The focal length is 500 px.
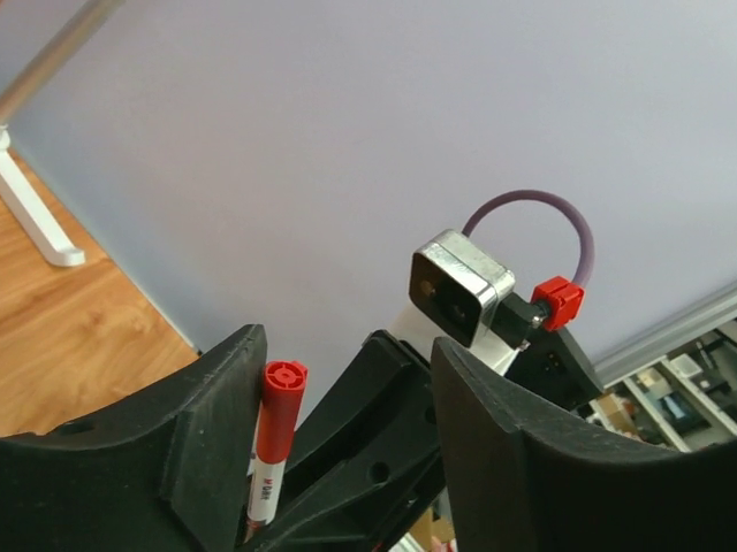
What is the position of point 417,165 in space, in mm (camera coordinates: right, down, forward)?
(64, -148, 667)

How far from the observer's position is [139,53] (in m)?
0.634

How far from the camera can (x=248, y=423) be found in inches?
4.95

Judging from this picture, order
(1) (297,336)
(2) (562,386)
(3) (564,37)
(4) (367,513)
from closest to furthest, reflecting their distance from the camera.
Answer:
(4) (367,513), (2) (562,386), (3) (564,37), (1) (297,336)

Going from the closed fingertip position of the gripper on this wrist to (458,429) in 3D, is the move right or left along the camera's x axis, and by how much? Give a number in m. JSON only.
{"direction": "right", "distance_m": 0.027}

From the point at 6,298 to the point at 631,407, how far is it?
5.133 m

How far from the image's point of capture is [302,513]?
0.190 metres

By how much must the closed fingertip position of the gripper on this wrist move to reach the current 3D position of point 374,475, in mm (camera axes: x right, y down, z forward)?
(9, 63, 57)

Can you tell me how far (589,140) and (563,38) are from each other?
0.129m

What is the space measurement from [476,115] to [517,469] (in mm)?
626

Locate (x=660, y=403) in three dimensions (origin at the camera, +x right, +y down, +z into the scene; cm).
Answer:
(260.9, 114.1, 451.4)

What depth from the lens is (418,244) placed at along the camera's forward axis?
703 millimetres

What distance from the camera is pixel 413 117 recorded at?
0.647m

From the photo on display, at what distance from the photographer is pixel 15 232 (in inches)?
21.04

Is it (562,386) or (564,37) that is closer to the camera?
(562,386)

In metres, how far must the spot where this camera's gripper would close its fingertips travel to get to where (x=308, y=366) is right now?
0.646

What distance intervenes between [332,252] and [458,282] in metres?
0.513

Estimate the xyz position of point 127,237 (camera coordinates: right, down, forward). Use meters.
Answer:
(-0.357, -0.057, 0.719)

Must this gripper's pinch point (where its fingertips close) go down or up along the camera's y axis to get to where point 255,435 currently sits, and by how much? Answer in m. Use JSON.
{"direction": "down", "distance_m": 0.025}

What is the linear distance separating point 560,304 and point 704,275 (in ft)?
2.009

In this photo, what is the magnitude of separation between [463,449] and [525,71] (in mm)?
618

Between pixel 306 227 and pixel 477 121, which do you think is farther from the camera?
pixel 306 227

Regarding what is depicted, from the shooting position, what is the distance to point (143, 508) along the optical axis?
6.4 cm

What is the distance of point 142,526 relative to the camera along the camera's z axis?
6.5 centimetres

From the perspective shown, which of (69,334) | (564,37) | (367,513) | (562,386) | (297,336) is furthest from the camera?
(297,336)

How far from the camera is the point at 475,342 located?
0.225 m

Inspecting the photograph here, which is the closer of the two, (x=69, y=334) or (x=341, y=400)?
(x=341, y=400)
